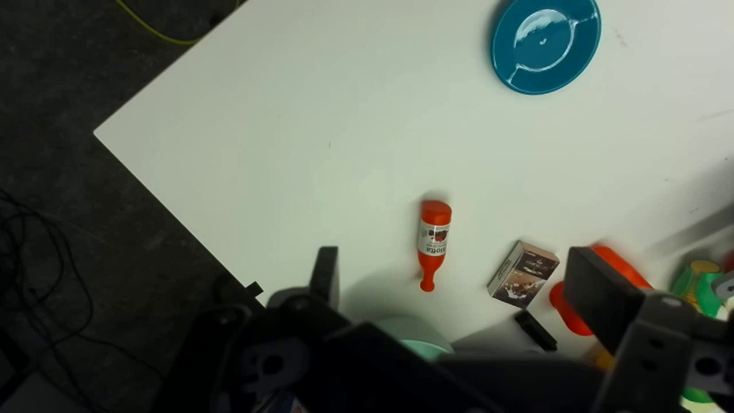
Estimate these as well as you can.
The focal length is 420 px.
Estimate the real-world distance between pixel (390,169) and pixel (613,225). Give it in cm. That's roughly 26.8 centimeters.
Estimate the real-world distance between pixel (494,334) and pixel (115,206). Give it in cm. That's roughly 131.7 centimeters.
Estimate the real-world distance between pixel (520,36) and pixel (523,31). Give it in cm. That's roughly 0.5 centimeters.
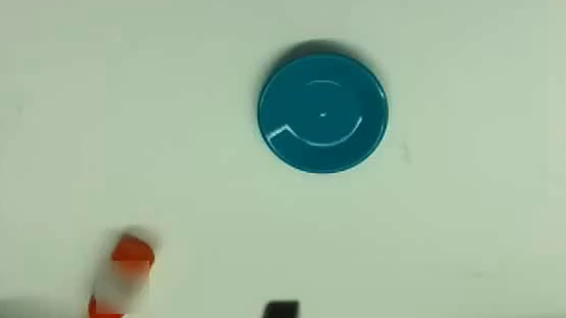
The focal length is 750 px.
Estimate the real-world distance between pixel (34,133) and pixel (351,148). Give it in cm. That's roughly 24.5 centimeters.
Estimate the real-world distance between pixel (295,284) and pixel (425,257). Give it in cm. That's roughly 11.6 centimeters.
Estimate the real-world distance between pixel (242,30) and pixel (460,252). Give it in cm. That's roughly 25.9 centimeters.
